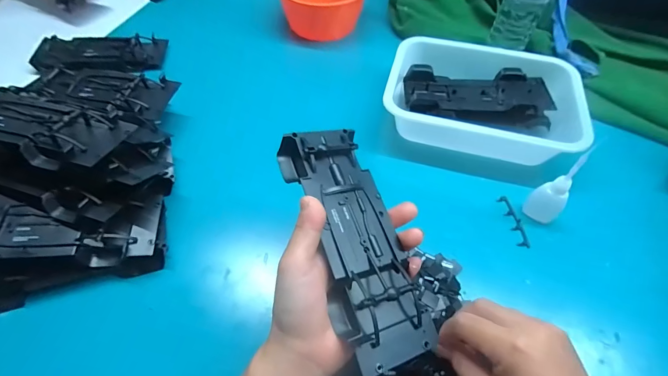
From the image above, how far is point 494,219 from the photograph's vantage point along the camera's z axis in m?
0.400

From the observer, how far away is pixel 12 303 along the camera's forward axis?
0.333 metres

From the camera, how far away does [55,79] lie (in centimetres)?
45.7

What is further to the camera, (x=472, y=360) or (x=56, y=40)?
(x=56, y=40)

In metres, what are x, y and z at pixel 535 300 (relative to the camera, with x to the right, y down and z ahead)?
(0.204, 0.114, 0.343)

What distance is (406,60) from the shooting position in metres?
0.489

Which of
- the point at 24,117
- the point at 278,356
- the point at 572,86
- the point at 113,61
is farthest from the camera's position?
the point at 113,61

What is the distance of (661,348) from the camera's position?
0.314 meters

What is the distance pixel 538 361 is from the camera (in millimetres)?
222

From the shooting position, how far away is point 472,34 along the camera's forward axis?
58.5 centimetres

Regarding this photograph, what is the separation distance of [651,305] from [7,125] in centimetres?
64.6

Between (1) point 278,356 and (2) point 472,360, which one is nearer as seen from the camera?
(1) point 278,356

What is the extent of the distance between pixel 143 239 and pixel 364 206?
22.8 cm

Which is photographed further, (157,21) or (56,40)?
(157,21)

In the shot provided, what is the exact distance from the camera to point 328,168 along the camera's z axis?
0.951 ft

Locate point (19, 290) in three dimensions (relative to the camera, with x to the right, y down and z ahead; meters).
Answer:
(-0.304, 0.099, 0.327)

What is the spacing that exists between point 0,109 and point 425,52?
0.512 meters

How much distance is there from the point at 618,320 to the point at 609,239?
87mm

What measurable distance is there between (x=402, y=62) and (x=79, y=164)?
0.402 metres

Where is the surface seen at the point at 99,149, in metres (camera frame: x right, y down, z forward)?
(-0.225, -0.037, 0.325)

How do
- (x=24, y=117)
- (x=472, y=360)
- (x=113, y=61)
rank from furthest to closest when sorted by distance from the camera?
(x=113, y=61)
(x=24, y=117)
(x=472, y=360)

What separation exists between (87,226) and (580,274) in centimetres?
50.0

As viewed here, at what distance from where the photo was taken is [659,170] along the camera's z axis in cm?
41.9
